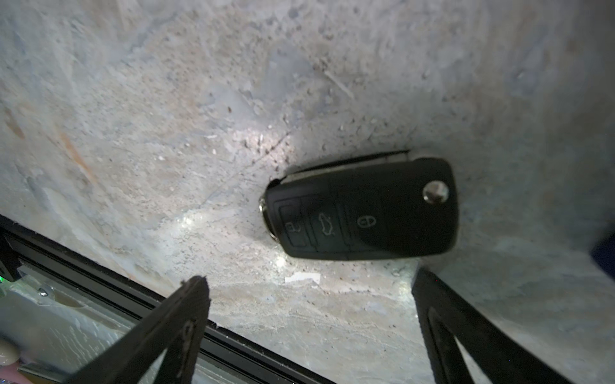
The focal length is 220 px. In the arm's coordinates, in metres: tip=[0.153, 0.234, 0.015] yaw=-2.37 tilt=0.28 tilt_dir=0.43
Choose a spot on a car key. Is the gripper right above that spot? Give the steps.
Car key: at (359, 209)
Spot straight below the gripper: (319, 285)
Offset right in the image ≈ 0.017 m
Offset up in the image ≈ 0.050 m
Image right, in the arm's axes = (cos(yaw), sin(yaw)) = (cos(-2.37), sin(-2.37)) = (-0.717, -0.697)
Image up, in the arm's axes = (-sin(yaw), cos(yaw)) = (0.697, -0.717)
Move = offset right × image right + offset up × image up = 0.017 × (-0.717, -0.697) + 0.050 × (0.697, -0.717) = (0.023, -0.048) m
Target = tip + move = (0.153, 0.234) + (0.023, -0.048) = (0.176, 0.186) m
Distance to move = √(0.023² + (-0.048)²) = 0.053 m
Lined up (within 0.02 m)? 0.053 ≥ 0.02, so no
